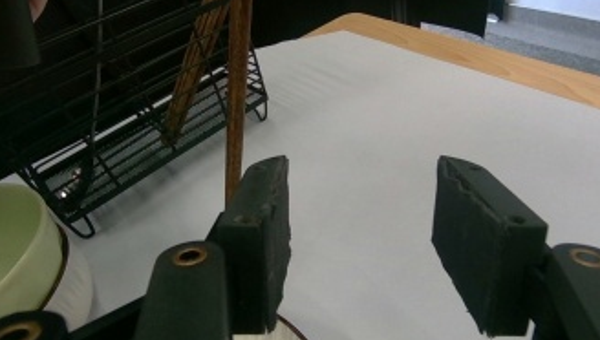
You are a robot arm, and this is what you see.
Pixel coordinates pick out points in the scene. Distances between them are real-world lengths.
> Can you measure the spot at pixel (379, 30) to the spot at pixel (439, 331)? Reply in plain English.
The spot at pixel (379, 30) and the spot at pixel (439, 331) sit about 0.435 m from each other.
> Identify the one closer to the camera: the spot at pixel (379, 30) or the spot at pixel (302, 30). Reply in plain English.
Of the spot at pixel (379, 30) and the spot at pixel (302, 30), the camera is closer to the spot at pixel (379, 30).
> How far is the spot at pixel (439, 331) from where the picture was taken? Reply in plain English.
Along the camera's viewing axis, the spot at pixel (439, 331) is 0.213 m out.
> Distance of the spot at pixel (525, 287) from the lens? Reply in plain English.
Seen from the camera, the spot at pixel (525, 287) lies at a depth of 0.071 m.
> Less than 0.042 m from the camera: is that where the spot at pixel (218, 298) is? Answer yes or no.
No
